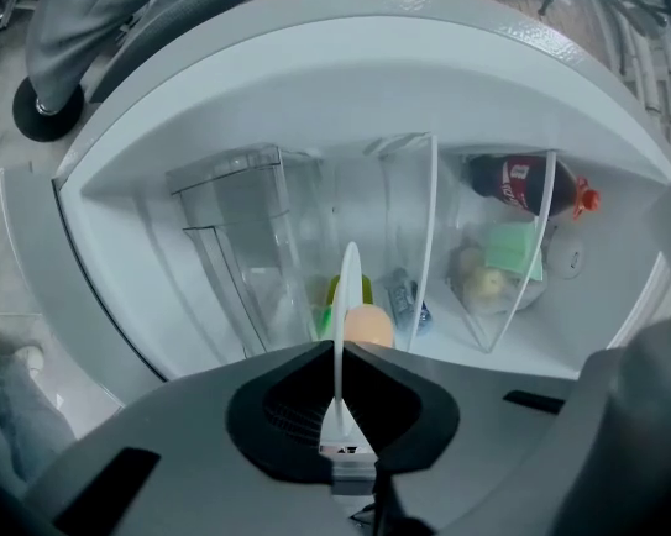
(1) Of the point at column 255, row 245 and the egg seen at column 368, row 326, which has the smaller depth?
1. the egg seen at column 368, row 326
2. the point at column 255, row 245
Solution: 1. the egg seen at column 368, row 326
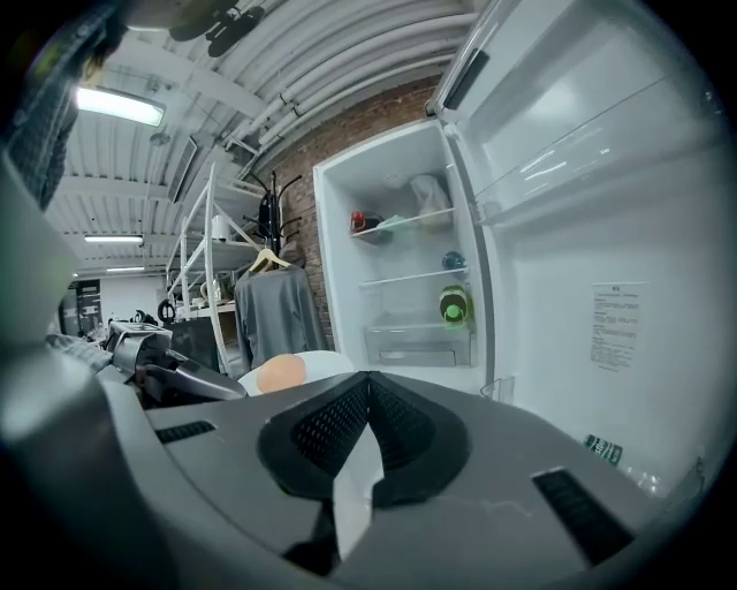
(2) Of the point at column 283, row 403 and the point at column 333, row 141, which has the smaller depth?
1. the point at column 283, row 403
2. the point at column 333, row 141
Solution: 1. the point at column 283, row 403
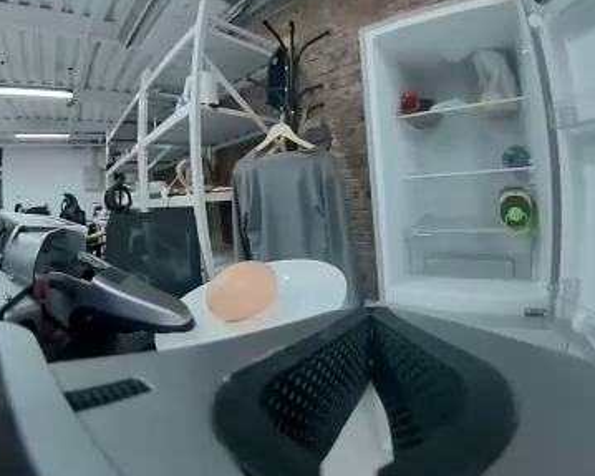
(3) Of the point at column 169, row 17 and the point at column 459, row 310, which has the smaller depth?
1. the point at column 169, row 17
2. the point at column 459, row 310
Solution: 2. the point at column 459, row 310
